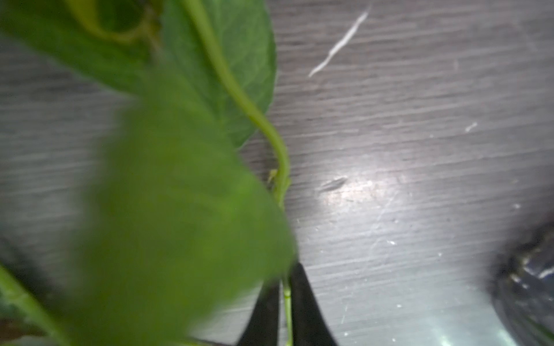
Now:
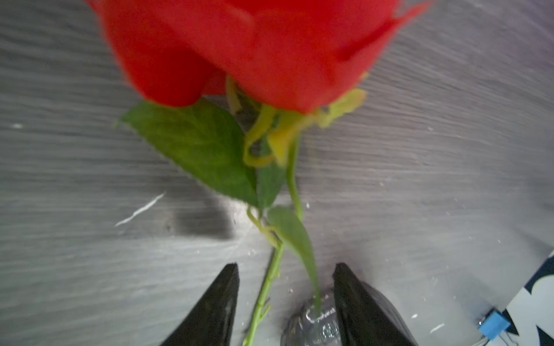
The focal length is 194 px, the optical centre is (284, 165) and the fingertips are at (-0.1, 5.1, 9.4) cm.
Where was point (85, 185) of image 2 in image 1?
[281, 5]
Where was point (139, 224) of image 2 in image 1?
[335, 72]
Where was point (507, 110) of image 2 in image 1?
out of view
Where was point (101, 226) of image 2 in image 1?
[294, 76]
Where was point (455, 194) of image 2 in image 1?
out of view
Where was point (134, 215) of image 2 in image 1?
[330, 55]
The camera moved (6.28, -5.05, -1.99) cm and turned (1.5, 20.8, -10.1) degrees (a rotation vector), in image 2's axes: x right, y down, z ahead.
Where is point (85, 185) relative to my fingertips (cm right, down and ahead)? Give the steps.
Match in image 1: (281, 5)
Lens distortion: small
With the camera's turn undone = (281, 5) rotated by (-1.5, -20.8, 10.1) degrees = (238, 2)
Disparity in y = 2 − 185 = -183 px
Pixels from centre = 2 − 165 = -163 px
Depth = (focal length × move down − pixels from centre × move ahead) ÷ disparity = (194 × (-5.05) − (-163) × (-1.99)) ÷ (-183) = (-979.7 − 324.37) ÷ (-183) = -1304.07 ÷ (-183) = 7.1 cm
Right of the camera = (x − centre x) × depth ÷ focal length = (85 − 284) × 7.1 ÷ 194 = -7.3 cm
Down from the camera = (y − centre y) × depth ÷ focal length = (185 − 165) × 7.1 ÷ 194 = 0.7 cm
From the fingertips = (right, down, depth) − fingertips = (-7.3, 0.7, 7.1) − (-0.1, 5.1, 9.4) = (-7.2, -4.4, -2.3) cm
Would the fingertips close on that exact spot? no
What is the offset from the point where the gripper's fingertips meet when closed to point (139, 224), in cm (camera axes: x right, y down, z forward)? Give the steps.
Match in image 1: (335, 72)
Lens distortion: small
With the camera's turn undone = (335, 72) rotated by (-1.5, -20.8, 10.1) degrees = (278, 86)
Disparity in x = 278 − 139 = 139 px
Pixels from centre = 278 − 284 = -6 px
Depth = (focal length × move right − pixels from centre × move ahead) ÷ disparity = (194 × 6.28 − (-6) × (-1.99)) ÷ 139 = (1218.32 − 11.94) ÷ 139 = 1206.38 ÷ 139 = 8.7 cm
Right of the camera = (x − centre x) × depth ÷ focal length = (139 − 284) × 8.7 ÷ 194 = -6.5 cm
Down from the camera = (y − centre y) × depth ÷ focal length = (224 − 165) × 8.7 ÷ 194 = 2.6 cm
From the fingertips = (right, down, depth) − fingertips = (-6.5, 2.6, 8.7) − (-0.1, 5.1, 9.4) = (-6.4, -2.5, -0.7) cm
Would the fingertips close on that exact spot? no
